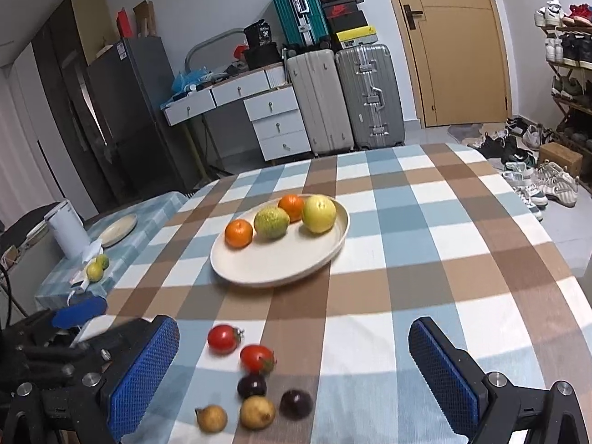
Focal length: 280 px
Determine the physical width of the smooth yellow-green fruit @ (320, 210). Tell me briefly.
The smooth yellow-green fruit @ (320, 210): about 1.8 inches.

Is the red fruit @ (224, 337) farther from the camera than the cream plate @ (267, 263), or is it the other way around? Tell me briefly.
The more distant is the cream plate.

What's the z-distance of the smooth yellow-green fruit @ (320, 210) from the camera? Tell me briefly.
Estimated at 14.3 inches.

